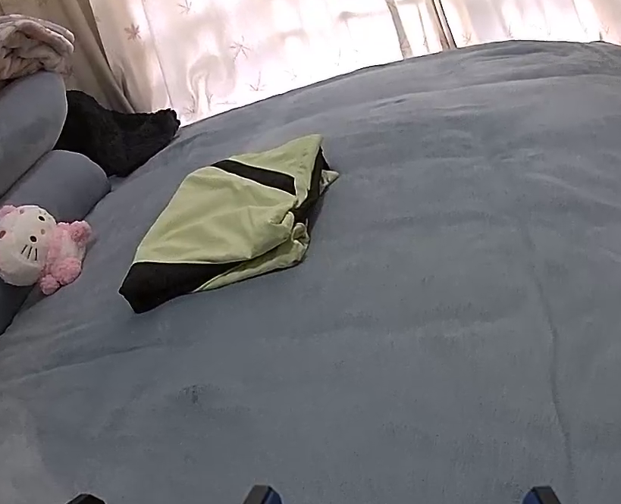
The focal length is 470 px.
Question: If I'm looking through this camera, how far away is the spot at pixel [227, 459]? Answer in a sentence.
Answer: The distance from the camera to the spot at pixel [227, 459] comes out to 0.33 metres.

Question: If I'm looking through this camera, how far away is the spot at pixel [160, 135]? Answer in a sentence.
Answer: The distance from the camera to the spot at pixel [160, 135] comes out to 1.32 metres.

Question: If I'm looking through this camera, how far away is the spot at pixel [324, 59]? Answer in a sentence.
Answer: The distance from the camera to the spot at pixel [324, 59] comes out to 1.38 metres.

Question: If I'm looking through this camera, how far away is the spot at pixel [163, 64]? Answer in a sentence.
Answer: The distance from the camera to the spot at pixel [163, 64] comes out to 1.43 metres.

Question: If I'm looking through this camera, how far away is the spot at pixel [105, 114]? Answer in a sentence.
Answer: The distance from the camera to the spot at pixel [105, 114] comes out to 1.36 metres.

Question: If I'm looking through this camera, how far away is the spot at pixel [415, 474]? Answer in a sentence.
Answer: The distance from the camera to the spot at pixel [415, 474] comes out to 0.27 metres.

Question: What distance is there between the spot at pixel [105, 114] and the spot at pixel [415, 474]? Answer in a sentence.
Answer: A string stretched from the spot at pixel [105, 114] to the spot at pixel [415, 474] would measure 1.45 metres.

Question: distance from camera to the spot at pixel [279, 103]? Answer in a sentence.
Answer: Seen from the camera, the spot at pixel [279, 103] lies at a depth of 1.28 metres.

